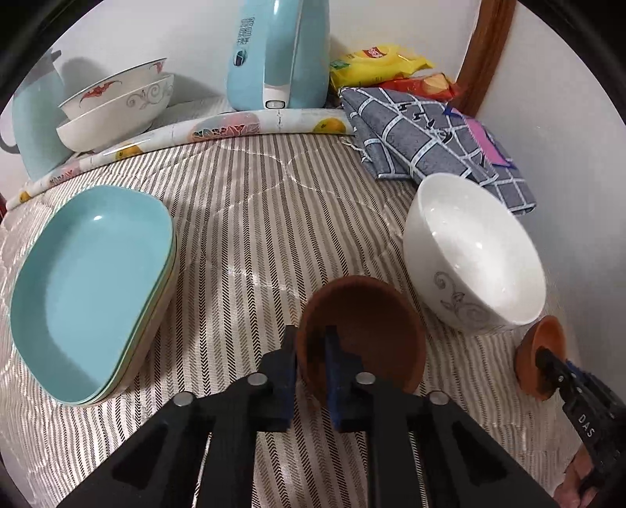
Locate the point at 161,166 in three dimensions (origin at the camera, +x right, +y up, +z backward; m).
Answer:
(-0.157, 0.111, -0.202)

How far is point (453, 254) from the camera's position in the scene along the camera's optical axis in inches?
6.38

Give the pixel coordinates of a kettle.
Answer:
(280, 53)

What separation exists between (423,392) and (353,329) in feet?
0.210

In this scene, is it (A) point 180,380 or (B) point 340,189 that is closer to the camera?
(A) point 180,380

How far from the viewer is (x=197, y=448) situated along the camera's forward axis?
51mm

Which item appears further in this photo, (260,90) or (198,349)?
(260,90)

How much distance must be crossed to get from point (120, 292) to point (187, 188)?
0.111 metres

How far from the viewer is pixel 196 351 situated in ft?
0.401

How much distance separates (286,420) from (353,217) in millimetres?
163

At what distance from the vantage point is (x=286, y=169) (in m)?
0.214

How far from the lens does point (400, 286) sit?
16.4 centimetres

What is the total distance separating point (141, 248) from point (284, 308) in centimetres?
10.6

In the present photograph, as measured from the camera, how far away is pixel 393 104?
219 mm

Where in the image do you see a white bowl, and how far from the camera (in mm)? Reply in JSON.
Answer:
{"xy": [475, 256], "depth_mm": 160}

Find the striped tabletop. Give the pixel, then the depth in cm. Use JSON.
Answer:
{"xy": [250, 219], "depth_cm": 17.6}

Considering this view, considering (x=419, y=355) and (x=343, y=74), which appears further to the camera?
(x=343, y=74)

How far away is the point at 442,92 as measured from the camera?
219 millimetres

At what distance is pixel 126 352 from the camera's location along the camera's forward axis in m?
0.080

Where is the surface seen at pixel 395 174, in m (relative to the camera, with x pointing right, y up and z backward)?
(0.086, 0.097, -0.215)

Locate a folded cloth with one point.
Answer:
[430,133]
